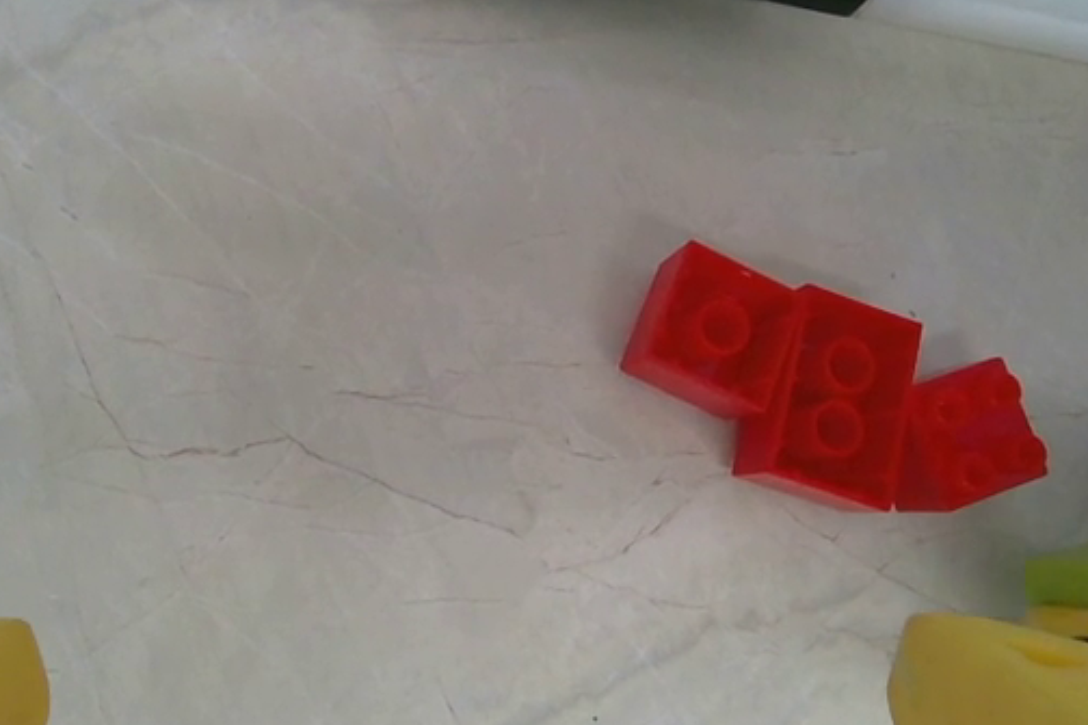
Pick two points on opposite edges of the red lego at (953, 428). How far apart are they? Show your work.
True span ≈ 3.0 cm
Edge pixels: (936, 379), (979, 500)
Span in the image = sqrt((979 - 936)^2 + (500 - 379)^2) = 128 px
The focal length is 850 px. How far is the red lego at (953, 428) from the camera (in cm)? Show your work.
Distance from the camera = focal length * true span / span in the image = 850 * 3.0 / 128 = 19.9 cm
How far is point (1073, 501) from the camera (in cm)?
23.0
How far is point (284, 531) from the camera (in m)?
0.20
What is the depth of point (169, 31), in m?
0.22
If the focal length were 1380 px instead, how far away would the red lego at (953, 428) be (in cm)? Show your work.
Distance from the camera = focal length * true span / span in the image = 1380 * 3.0 / 128 = 32.3 cm
